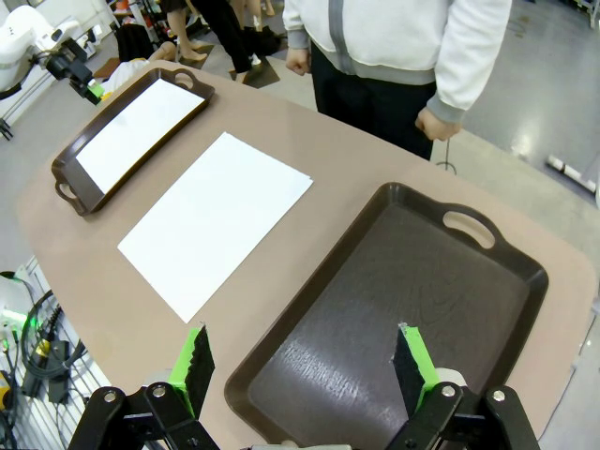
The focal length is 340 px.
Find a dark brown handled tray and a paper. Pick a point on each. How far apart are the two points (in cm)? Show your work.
Dark brown handled tray: pixel (317, 383), depth ≈ 39.5 cm
Paper: pixel (232, 196), depth ≈ 55.3 cm
Offset across the image ≈ 28.5 cm
Depth offset = 55.3 - 39.5 = 15.8 cm
Straight-line distance = √(offset across the image² + depth offset²) = √(28.5² + 15.8²) = 32.6 cm
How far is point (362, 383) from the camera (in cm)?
38.6
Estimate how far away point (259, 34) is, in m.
2.085
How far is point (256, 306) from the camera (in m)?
0.460
